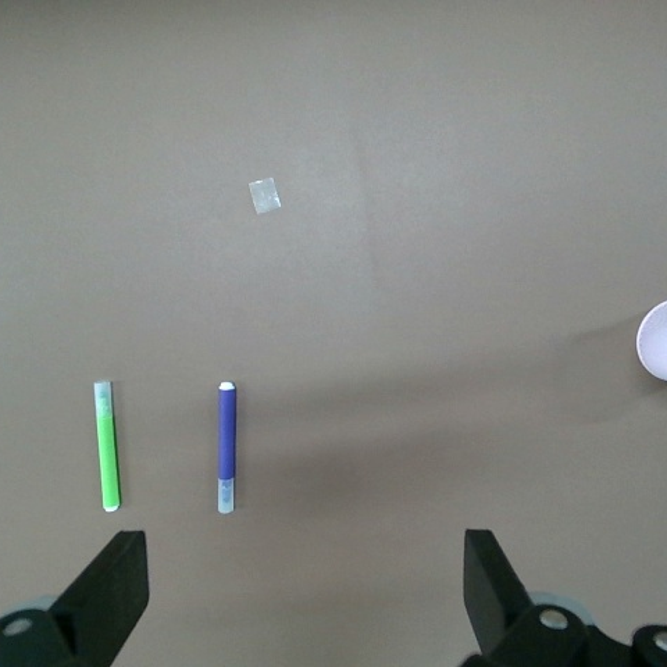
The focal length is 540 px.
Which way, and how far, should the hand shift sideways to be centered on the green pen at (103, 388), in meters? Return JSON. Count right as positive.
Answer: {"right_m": -0.224}
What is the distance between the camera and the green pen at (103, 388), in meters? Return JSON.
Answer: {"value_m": 0.529}
